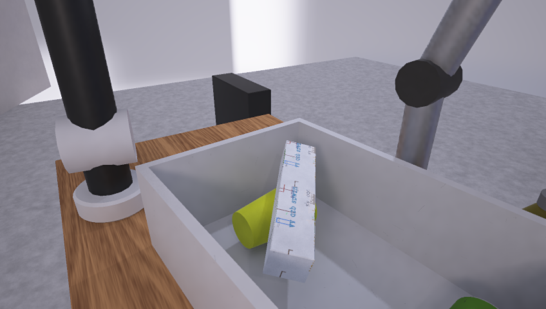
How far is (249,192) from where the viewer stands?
1.652 feet

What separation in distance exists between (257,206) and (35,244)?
1798mm

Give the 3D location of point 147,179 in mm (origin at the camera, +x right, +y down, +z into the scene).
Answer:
(-137, 28, 360)

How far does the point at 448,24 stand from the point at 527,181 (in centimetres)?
241.6

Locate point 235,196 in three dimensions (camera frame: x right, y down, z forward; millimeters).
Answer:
(-55, 62, 489)

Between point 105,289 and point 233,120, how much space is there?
2.064 meters

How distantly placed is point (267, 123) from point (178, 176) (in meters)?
0.446

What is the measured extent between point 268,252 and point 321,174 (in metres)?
0.227

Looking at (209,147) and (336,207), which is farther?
(336,207)

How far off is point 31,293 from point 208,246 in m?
1.604

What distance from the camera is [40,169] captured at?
2383mm

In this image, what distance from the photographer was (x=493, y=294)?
0.345 meters

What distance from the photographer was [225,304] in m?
0.263

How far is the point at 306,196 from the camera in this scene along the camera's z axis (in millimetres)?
366

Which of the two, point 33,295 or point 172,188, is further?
point 33,295

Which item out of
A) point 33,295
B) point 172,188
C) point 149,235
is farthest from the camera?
point 33,295

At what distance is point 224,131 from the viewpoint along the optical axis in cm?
79.1

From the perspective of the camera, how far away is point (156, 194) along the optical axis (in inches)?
13.53

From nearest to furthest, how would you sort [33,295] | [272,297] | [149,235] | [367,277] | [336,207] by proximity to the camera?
[272,297]
[367,277]
[149,235]
[336,207]
[33,295]

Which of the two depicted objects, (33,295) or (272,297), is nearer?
(272,297)

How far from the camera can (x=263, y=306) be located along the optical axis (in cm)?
21.7

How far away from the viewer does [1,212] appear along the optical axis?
1.927 meters

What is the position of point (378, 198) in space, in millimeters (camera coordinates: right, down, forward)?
(138, 58, 432)
